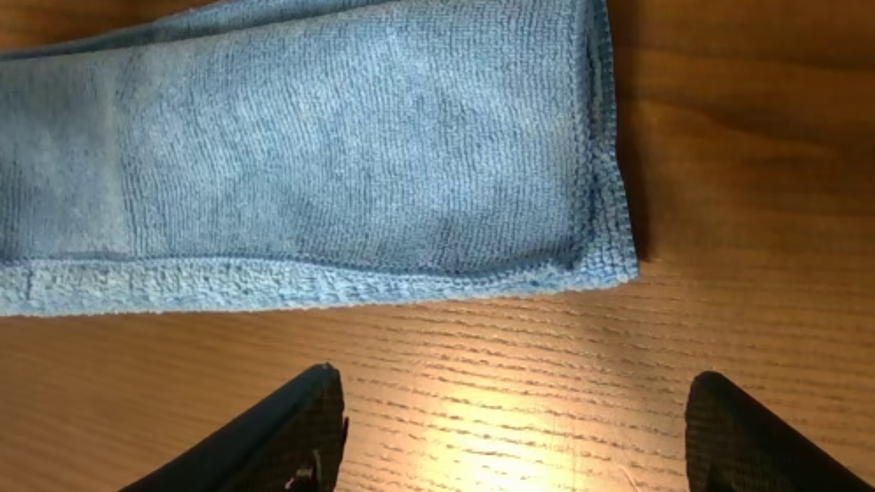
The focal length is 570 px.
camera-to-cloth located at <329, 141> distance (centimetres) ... 18.2
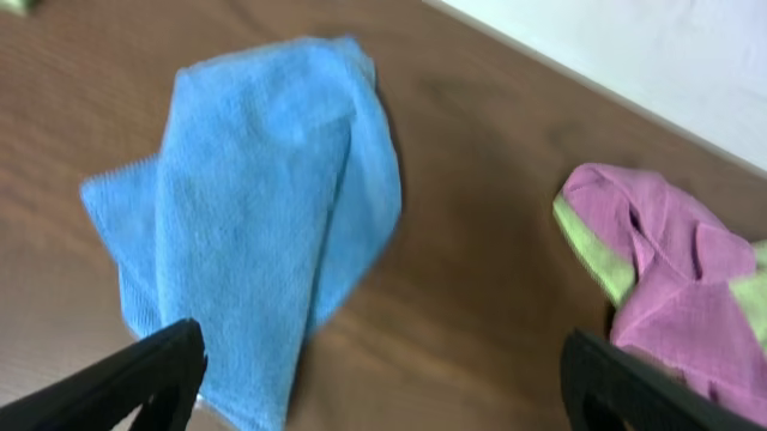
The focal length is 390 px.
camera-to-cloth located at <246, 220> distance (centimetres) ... 26.0
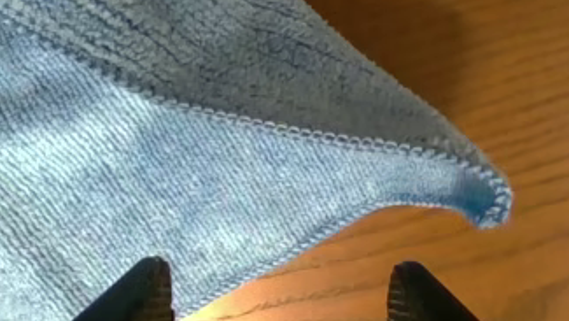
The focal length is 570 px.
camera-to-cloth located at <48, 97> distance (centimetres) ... 16.1
